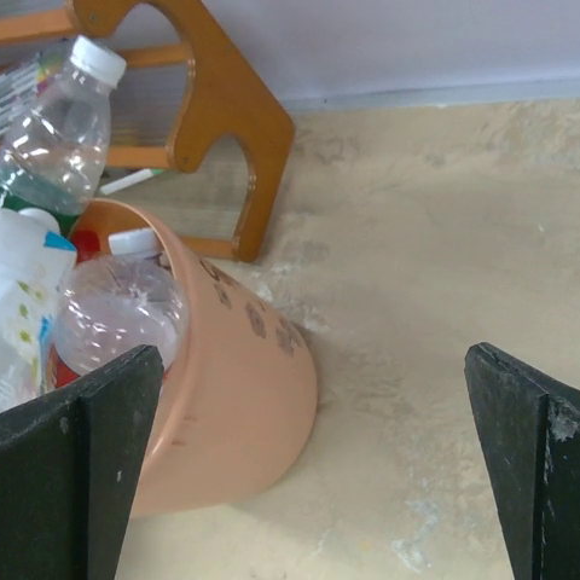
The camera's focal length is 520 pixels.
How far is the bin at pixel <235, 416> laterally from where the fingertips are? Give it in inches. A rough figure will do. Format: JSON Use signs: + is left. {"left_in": 2}
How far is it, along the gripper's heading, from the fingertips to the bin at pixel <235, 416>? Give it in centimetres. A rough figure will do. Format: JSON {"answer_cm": 8}
